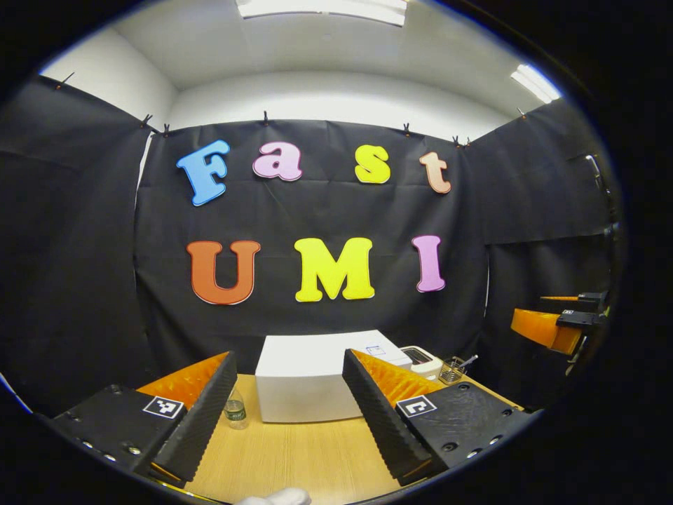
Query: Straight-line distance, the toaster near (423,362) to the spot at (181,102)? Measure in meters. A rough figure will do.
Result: 1.82 meters
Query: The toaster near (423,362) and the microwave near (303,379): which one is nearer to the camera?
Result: The microwave
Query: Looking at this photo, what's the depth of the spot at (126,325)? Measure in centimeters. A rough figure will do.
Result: 52 centimeters
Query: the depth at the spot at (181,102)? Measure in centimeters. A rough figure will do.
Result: 79 centimeters
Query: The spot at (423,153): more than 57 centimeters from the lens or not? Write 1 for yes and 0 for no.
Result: 1
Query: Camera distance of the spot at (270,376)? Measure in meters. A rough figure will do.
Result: 0.40 meters
